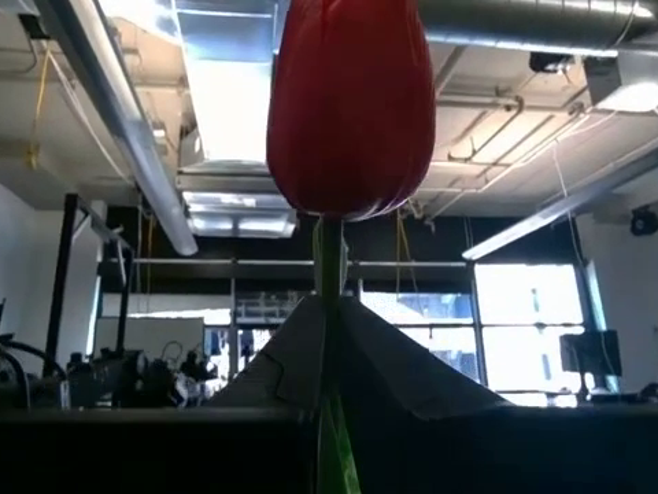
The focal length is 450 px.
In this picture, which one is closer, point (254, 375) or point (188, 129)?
point (254, 375)

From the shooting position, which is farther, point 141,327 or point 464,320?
point 464,320

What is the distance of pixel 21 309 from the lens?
4233 mm

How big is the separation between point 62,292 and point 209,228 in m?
2.903

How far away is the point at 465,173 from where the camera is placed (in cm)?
441.1

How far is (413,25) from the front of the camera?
0.308 feet

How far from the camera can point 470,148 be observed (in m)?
4.039

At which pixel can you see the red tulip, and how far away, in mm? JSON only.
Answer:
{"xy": [350, 104], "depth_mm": 92}

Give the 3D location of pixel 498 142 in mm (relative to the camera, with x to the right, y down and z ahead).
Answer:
(1446, -903, 3915)

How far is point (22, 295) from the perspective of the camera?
4262 mm

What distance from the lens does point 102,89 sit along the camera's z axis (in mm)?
1869

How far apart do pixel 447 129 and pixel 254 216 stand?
1978mm

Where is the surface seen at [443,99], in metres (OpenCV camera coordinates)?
(0.836, -1.086, 3.324)

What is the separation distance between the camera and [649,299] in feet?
15.518

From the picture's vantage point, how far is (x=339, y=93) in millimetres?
92

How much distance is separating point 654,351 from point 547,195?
179.8cm

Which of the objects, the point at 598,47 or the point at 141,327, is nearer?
the point at 598,47

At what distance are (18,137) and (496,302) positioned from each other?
498.3 cm
